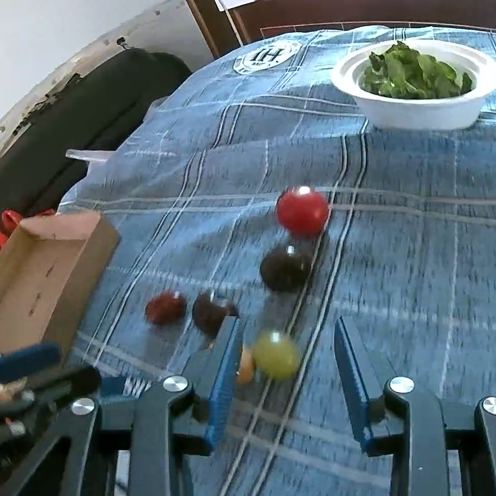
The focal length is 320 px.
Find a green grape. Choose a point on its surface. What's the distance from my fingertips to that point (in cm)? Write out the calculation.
Where the fingertips would meet: at (288, 334), depth: about 12.9 cm
Green grape: at (276, 354), depth: about 14.9 cm
Ahead = object depth - fingertip depth = 14.9 - 12.9 = 2.0 cm
Right of the fingertips: about -0.6 cm
Down from the fingertips: about 1.6 cm
Total distance = sqrt(ahead^2 + right^2 + down^2) = sqrt(2.0^2 + (-0.6)^2 + 1.6^2) = 2.6 cm
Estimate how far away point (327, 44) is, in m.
0.436
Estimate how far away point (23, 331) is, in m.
0.239
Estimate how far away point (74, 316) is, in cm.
22.6
